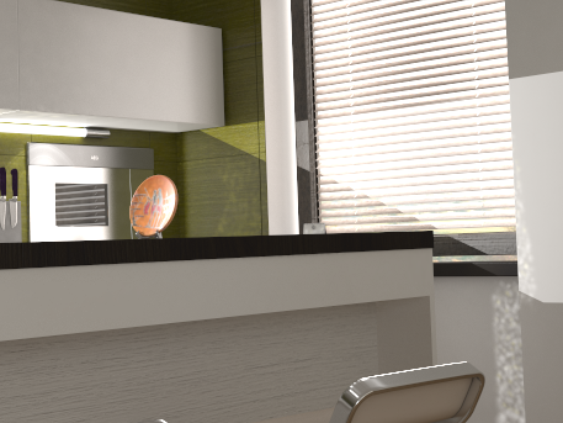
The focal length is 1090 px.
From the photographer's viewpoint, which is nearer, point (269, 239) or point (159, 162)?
point (269, 239)

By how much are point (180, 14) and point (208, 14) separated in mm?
188

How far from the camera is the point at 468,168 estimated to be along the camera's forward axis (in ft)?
13.8

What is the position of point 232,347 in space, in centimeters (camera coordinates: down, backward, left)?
(36, -296, 13)

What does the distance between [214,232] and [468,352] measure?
4.50 ft

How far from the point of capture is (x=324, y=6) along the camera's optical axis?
13149 mm

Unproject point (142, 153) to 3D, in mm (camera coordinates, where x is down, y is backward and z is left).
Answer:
(-258, -4841, 617)

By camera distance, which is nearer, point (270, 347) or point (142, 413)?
point (142, 413)

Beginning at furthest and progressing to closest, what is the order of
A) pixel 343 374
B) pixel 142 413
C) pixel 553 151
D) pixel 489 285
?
pixel 489 285, pixel 553 151, pixel 343 374, pixel 142 413

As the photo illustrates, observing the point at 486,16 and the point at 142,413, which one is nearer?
the point at 142,413

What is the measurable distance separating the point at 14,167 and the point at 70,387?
1980 millimetres

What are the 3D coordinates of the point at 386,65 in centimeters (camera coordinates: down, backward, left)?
(-59, -444, -43)

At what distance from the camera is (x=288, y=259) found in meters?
2.84

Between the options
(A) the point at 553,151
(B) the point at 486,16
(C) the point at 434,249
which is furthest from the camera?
(B) the point at 486,16

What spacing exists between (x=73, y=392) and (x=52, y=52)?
1892mm

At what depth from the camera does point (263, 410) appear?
303cm

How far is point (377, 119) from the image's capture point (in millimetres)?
4475

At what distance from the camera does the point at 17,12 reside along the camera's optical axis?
4.01 meters

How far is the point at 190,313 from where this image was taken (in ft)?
8.44

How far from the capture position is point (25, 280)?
88.1 inches

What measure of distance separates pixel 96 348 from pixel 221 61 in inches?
93.7

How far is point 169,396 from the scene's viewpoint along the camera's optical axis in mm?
2785

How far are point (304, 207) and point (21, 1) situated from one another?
57.9 inches
